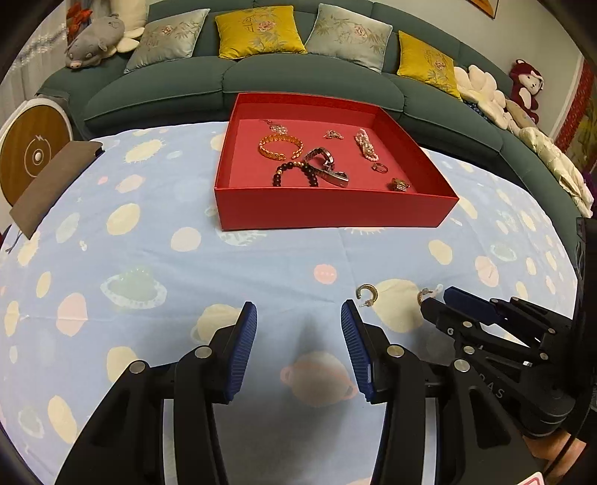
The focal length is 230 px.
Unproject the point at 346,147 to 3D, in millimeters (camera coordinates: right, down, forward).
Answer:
(68, -151, 309)

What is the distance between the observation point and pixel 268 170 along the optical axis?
252mm

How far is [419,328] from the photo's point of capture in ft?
0.55

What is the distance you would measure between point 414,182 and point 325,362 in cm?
25.0

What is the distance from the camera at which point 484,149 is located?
2.644ft

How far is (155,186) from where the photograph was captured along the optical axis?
0.22 metres

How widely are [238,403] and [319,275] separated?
0.12 m

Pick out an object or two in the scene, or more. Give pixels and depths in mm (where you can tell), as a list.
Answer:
- open red box (336, 207): 191 mm
- green sofa (299, 78): 654 mm
- ring (380, 168)
- pearl strand (365, 144)
- brown pouch (52, 183)
- dark beaded bracelet (295, 174)

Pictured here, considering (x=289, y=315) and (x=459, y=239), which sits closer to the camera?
(x=289, y=315)

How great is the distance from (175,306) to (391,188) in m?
0.27

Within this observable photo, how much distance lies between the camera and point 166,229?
0.19m

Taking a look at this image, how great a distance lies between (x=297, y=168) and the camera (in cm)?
26.2

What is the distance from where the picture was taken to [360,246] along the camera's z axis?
20.8cm

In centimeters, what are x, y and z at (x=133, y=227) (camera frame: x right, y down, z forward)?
(-16.7, -2.3, 18.8)

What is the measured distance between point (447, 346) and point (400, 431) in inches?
6.33

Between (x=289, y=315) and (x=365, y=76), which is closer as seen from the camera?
(x=289, y=315)

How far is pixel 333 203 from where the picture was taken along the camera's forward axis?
187 mm

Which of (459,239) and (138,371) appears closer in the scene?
(138,371)
